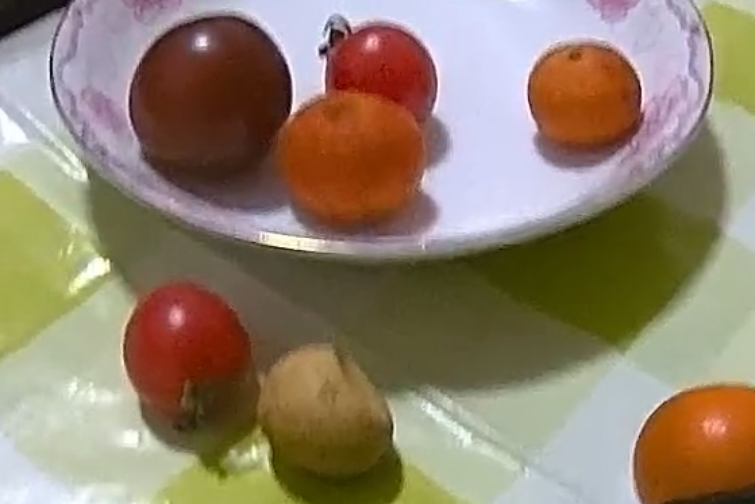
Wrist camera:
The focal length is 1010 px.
<question>Suppose the camera were aimed squarely at the dark tomato near (208, 96). Which way, left or right, should it pan to center the red cherry tomato near (381, 69)?
(1) right
(2) left</question>
<answer>(1)</answer>
<question>To help someone find the red cherry tomato near (381, 69), should I tell them to look right of the dark tomato near (208, 96) in the image?
(1) yes
(2) no</question>
<answer>(1)</answer>
